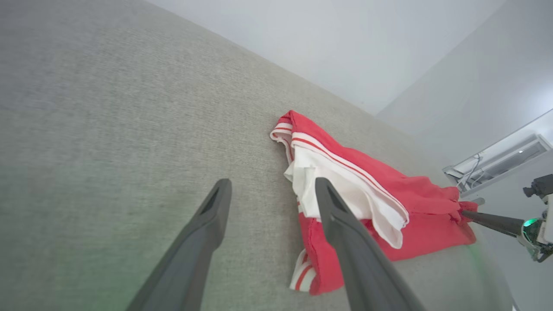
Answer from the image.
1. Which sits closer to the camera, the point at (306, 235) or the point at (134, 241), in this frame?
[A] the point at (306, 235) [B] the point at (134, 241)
B
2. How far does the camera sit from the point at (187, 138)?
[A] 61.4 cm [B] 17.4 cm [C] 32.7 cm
B
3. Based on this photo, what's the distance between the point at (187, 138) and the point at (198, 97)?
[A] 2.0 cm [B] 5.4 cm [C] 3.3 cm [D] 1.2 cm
B
